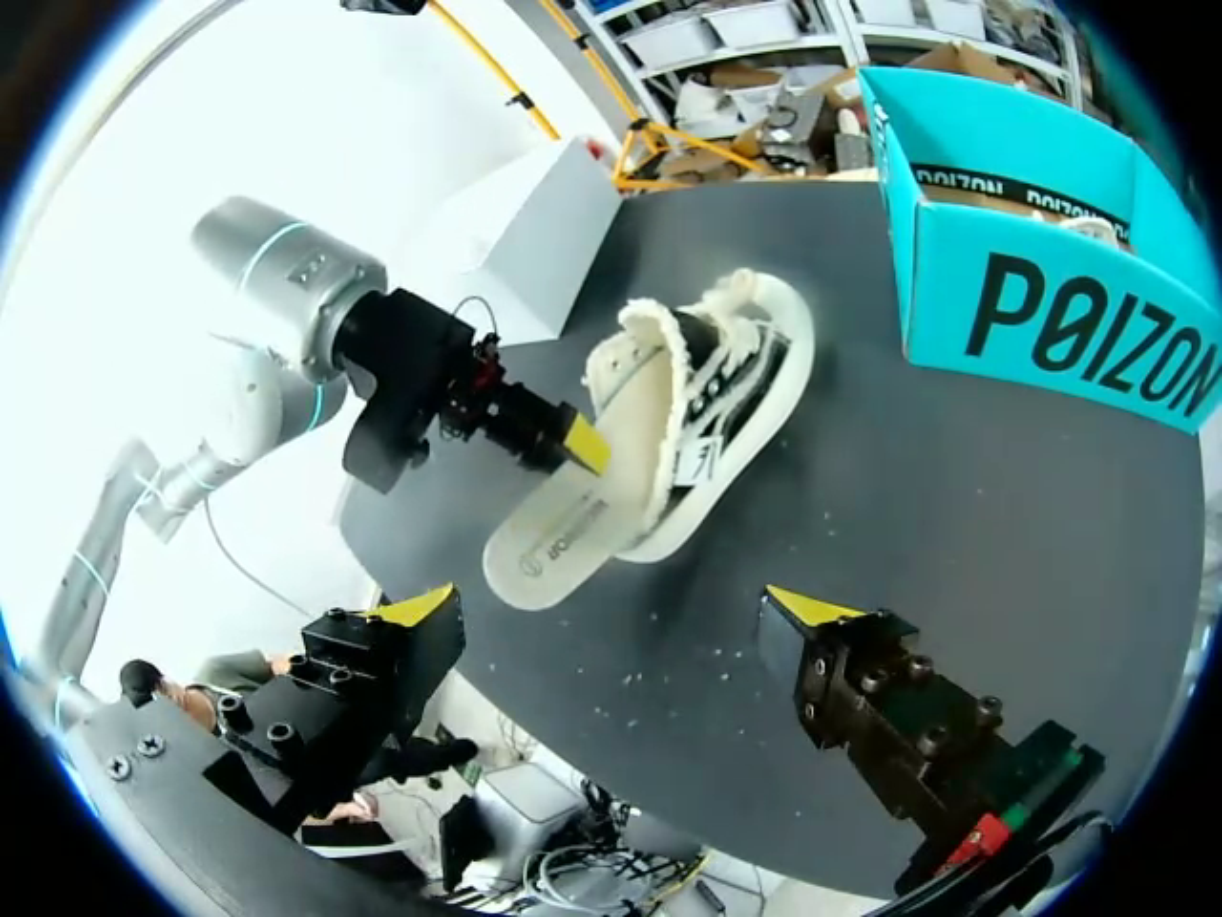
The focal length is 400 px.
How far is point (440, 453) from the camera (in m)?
0.516
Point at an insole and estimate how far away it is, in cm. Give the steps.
Position in the image: (579, 516)
Edges: (570, 463), (642, 525)
Size in the image = √((642 − 570)² + (525 − 463)²) = 95 px
True size ≈ 6.3 cm
Distance = focal length × true size ÷ size in the image = 400 × 6.3 ÷ 95 = 26.5 cm
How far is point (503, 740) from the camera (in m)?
1.051
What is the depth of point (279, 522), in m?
1.166
